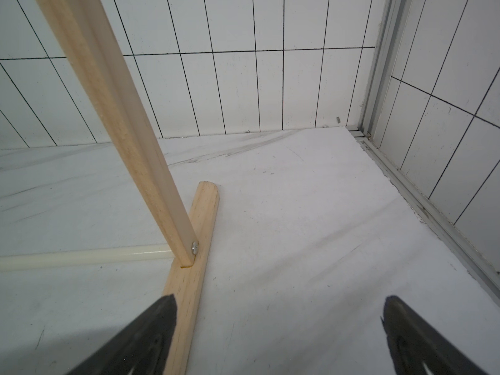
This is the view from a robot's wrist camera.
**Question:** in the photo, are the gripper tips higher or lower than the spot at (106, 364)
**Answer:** The gripper tips are higher in the photo.

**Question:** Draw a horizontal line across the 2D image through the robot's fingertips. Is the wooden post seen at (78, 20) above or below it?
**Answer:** In the 2D image, the wooden post seen at (78, 20) is above the robot's fingertips.

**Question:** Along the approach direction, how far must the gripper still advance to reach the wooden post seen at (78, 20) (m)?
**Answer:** The wooden post seen at (78, 20): 0.047 metres.

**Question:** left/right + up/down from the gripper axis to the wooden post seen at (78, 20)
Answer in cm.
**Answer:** It's 8.7 centimetres left and 10.8 centimetres up in the gripper's frame.

